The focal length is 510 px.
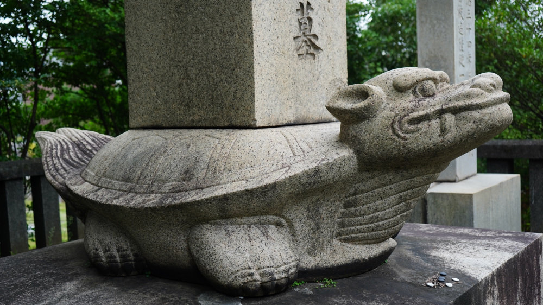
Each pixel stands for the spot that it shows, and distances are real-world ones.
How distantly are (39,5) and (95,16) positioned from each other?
0.63 meters

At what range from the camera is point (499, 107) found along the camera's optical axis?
8.09 ft

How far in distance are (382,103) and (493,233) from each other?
1878 millimetres

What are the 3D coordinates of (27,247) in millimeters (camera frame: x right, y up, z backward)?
(-2265, -886, -4773)

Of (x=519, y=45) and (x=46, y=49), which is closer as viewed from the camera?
(x=46, y=49)

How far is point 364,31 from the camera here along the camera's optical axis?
27.4 feet

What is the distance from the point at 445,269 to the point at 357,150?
938 millimetres

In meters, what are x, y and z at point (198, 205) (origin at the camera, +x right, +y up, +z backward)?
(-0.35, -0.26, -2.47)

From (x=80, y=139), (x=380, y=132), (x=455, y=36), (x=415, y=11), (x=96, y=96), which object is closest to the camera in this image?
(x=380, y=132)

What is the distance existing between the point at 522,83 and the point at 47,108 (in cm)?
638

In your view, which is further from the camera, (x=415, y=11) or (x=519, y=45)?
(x=415, y=11)

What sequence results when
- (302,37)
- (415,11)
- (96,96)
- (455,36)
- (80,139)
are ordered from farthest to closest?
(415,11) > (96,96) > (455,36) > (80,139) > (302,37)

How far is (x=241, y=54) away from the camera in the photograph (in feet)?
9.12

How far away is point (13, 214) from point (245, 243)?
3117 mm

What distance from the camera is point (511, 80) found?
722cm

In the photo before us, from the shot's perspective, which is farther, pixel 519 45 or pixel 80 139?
pixel 519 45

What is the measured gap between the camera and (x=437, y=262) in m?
3.04

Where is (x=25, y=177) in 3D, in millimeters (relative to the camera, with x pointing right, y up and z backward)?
(-2973, -306, -6211)

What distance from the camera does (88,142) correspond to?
3818mm

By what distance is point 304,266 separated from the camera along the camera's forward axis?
2.67 m

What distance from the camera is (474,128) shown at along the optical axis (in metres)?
2.44

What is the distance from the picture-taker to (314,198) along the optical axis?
2.60 metres

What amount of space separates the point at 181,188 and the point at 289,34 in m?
1.11
